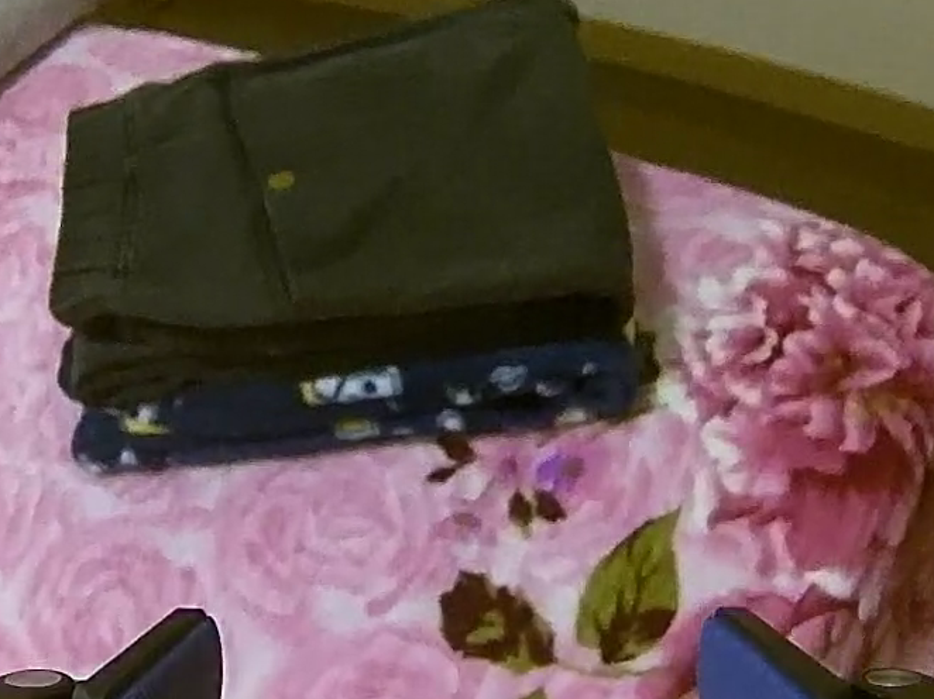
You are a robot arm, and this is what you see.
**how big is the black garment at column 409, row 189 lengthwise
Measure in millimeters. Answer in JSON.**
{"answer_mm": 309}

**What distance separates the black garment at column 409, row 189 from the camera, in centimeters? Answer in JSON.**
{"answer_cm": 54.7}

